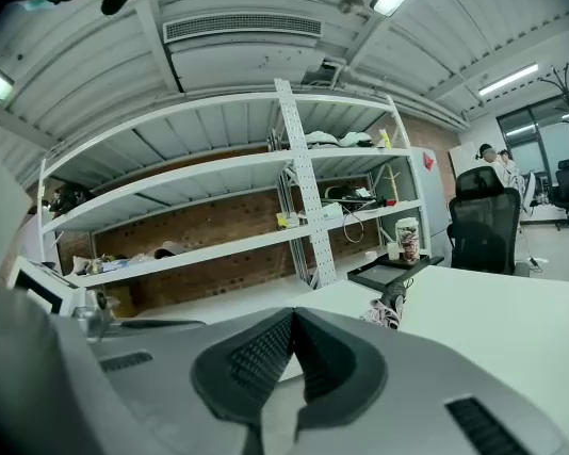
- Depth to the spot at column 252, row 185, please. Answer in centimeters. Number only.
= 132
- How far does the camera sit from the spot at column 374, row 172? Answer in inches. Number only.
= 60
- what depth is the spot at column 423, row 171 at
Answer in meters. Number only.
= 1.12
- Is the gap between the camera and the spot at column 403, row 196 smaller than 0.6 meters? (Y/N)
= N
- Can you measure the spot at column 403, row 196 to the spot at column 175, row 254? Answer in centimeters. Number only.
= 179
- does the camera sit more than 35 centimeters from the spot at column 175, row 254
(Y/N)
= Y
